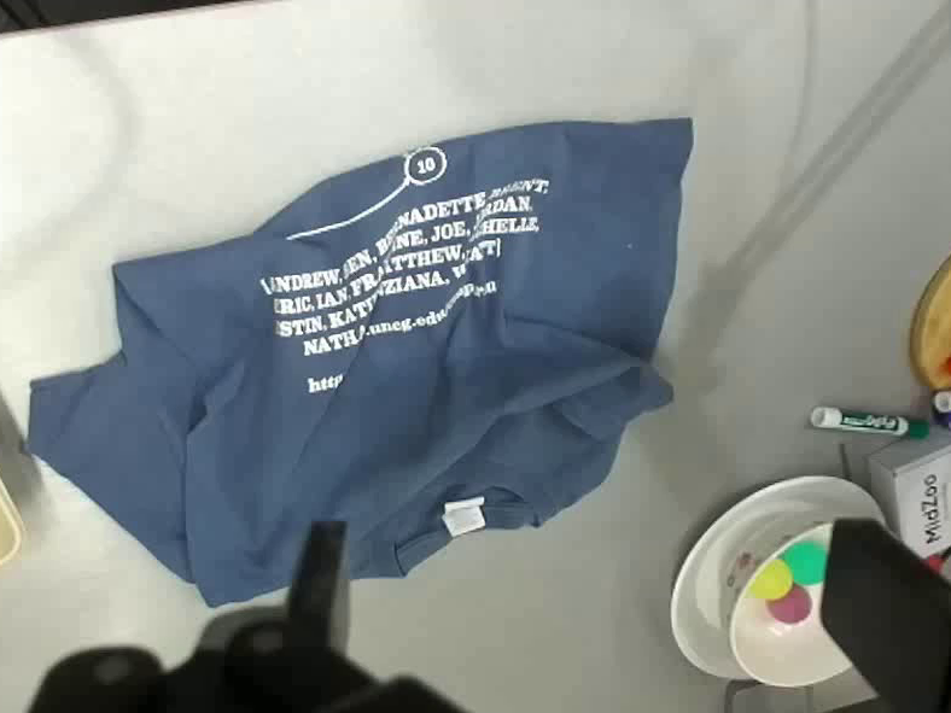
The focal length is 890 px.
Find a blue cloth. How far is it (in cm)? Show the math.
Position in the image: (378, 366)
Edge pixels: (76, 483), (675, 262)
Size in the image = sqrt((675 - 76)^2 + (483 - 262)^2) = 638 px
Actual size: about 49.2 cm
Distance = focal length * actual size / size in the image = 890 * 49.2 / 638 = 68.6 cm
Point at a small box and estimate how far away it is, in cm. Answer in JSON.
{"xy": [925, 474], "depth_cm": 81.5}
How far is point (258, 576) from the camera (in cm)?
71.7
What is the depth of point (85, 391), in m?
0.645
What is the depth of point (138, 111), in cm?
57.4
